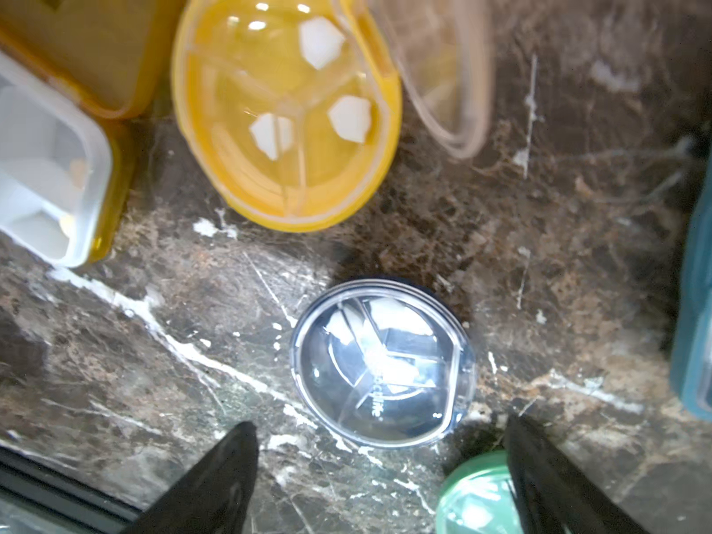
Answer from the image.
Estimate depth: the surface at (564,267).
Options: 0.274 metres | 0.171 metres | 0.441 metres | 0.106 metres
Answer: 0.106 metres
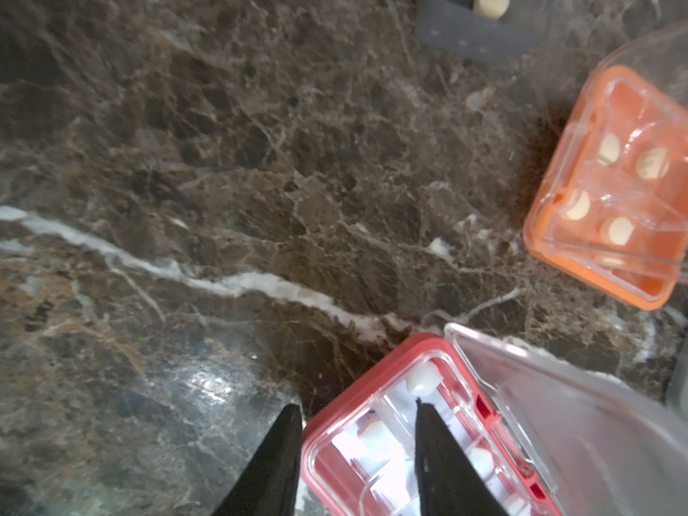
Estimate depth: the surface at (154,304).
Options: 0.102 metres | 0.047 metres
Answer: 0.102 metres
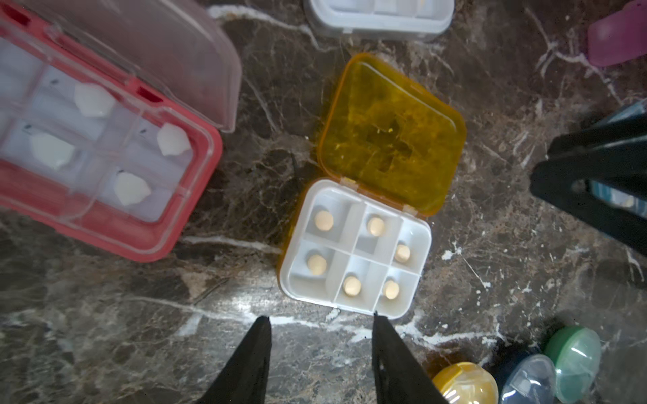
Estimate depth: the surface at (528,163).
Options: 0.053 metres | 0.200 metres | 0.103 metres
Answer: 0.200 metres
